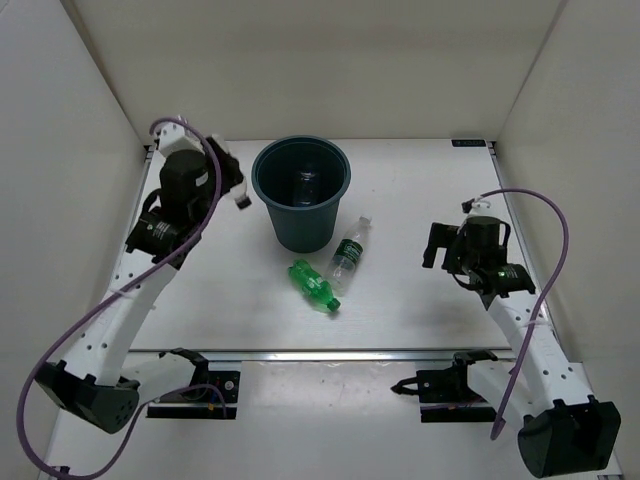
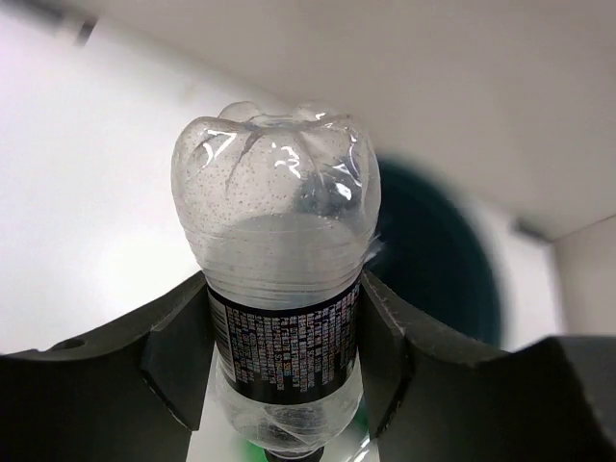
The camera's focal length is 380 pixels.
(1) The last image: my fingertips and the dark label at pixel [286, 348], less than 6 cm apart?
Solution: yes
